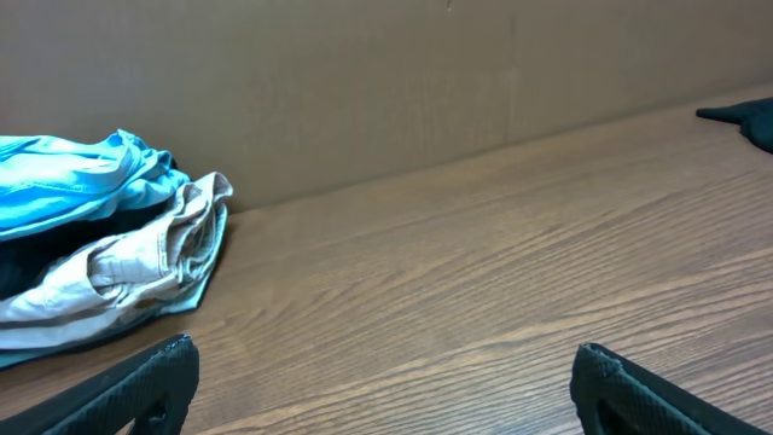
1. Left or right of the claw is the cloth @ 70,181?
left
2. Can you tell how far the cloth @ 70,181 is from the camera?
33.0 centimetres
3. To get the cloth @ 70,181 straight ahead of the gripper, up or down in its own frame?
down
